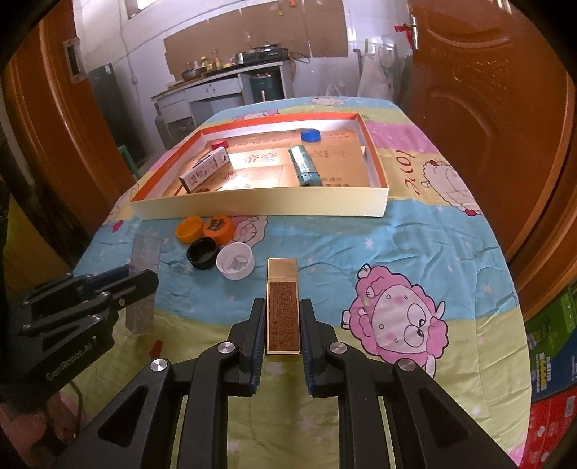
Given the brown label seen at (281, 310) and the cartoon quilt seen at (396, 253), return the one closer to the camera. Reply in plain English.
The brown label is the nearer one.
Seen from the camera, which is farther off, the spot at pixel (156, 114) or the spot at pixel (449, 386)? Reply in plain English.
The spot at pixel (156, 114) is the more distant one.
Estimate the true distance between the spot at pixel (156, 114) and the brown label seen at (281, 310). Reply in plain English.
~2908 millimetres
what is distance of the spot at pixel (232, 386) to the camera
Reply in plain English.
Roughly 64 millimetres.
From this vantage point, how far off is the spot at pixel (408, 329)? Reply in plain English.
127 millimetres or so.
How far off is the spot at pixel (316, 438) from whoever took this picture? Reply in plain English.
Roughly 93 millimetres from the viewpoint.
